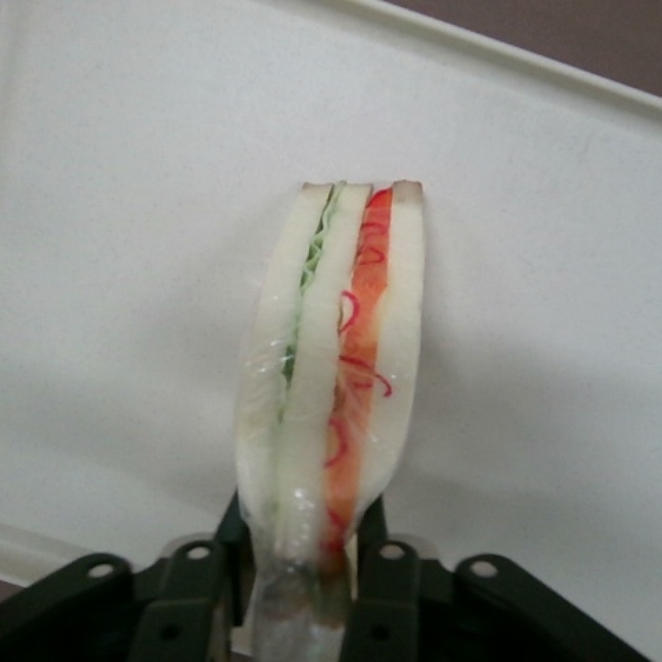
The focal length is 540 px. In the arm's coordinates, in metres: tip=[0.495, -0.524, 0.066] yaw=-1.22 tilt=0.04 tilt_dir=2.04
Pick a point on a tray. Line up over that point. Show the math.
Tray: pixel (124, 148)
Spot straight below the gripper: (311, 509)
Gap right in the image ≈ -0.076 m
Gap up in the image ≈ 0.117 m
Image right, in the arm's axes = (cos(yaw), sin(yaw)) = (cos(-1.22), sin(-1.22)) = (0.344, -0.939)
Image up, in the arm's axes = (-sin(yaw), cos(yaw)) = (0.939, 0.344)
Move = gap right × image right + gap up × image up = -0.076 × (0.344, -0.939) + 0.117 × (0.939, 0.344) = (0.084, 0.112) m
New position = tip + move = (0.495, -0.524) + (0.084, 0.112) = (0.579, -0.412) m
Length of the move = √(0.084² + 0.112²) = 0.140 m
Lined up before moving (within 0.02 m)? 0.140 ≥ 0.02, so no
